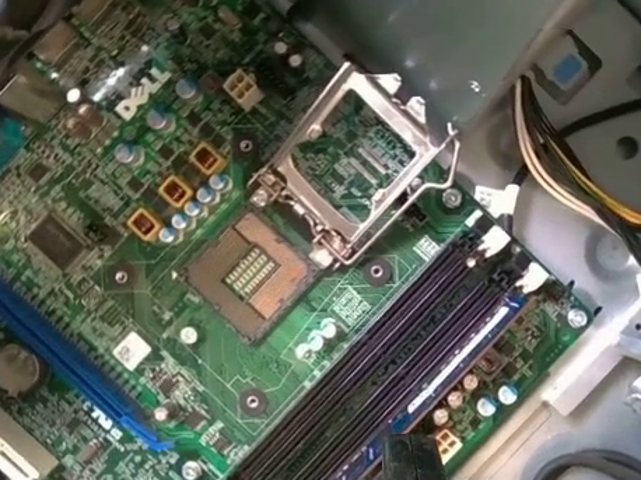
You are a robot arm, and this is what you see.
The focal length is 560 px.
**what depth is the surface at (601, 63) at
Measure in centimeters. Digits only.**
23.5

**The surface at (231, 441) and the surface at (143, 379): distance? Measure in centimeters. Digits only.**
4.5

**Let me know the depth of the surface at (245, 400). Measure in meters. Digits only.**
0.230

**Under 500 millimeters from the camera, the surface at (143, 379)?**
Yes.

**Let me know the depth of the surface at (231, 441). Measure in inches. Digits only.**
9.1

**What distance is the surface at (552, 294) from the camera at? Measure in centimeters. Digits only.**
21.9

